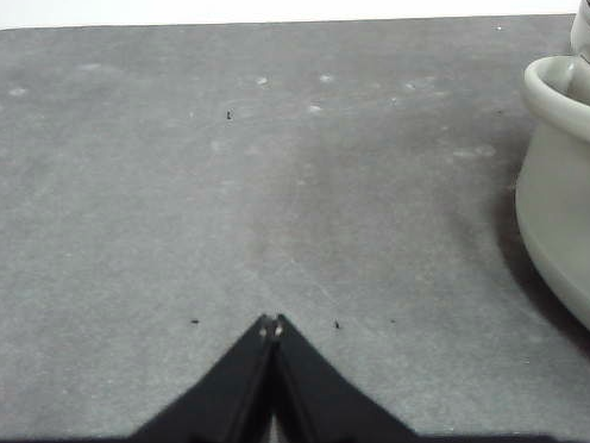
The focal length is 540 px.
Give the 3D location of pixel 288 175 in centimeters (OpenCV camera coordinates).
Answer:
(-0.5, -3.4, 39.4)

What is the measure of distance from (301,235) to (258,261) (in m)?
0.04

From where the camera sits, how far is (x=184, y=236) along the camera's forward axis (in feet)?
1.09

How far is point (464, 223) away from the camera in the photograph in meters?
0.35

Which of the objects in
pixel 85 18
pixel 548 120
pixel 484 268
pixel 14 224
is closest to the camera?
pixel 548 120

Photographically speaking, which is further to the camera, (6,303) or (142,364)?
(6,303)

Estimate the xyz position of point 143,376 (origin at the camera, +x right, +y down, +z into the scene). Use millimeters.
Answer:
(-70, 72, 247)

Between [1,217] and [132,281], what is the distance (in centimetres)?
11.9

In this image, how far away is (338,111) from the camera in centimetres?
48.6

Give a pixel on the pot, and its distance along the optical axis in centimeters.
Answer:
(584, 210), 23.3 centimeters

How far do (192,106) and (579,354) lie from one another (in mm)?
368

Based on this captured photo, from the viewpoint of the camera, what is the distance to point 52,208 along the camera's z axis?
0.36m

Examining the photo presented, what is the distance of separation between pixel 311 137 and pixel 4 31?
49.9cm

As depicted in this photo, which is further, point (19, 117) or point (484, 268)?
point (19, 117)

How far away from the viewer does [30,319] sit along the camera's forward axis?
275 millimetres

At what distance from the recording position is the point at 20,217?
350 millimetres

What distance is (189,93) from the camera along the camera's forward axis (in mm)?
519

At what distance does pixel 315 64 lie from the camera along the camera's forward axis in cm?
58.0
